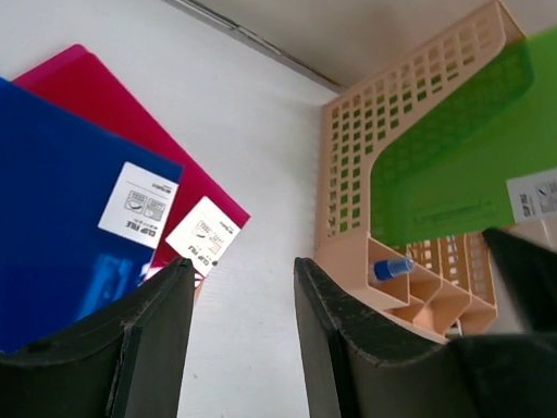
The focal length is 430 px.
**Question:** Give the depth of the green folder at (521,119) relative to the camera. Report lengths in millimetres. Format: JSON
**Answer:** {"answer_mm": 493}

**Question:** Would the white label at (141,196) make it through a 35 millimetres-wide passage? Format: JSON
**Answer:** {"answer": false}

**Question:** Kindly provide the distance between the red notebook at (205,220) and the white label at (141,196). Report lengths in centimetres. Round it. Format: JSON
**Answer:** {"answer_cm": 7}

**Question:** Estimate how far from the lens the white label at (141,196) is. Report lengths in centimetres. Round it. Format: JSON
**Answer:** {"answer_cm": 39}

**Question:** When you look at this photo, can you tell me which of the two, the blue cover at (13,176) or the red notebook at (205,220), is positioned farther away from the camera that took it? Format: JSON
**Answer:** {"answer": "red notebook"}

